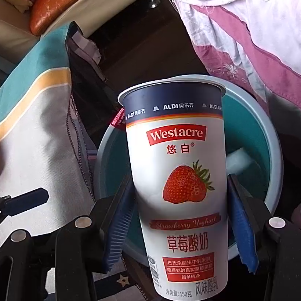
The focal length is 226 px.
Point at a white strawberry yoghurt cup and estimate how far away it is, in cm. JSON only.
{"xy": [181, 181], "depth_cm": 9.1}
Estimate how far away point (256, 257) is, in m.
0.062
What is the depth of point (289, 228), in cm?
7.0
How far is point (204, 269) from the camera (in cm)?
9.0
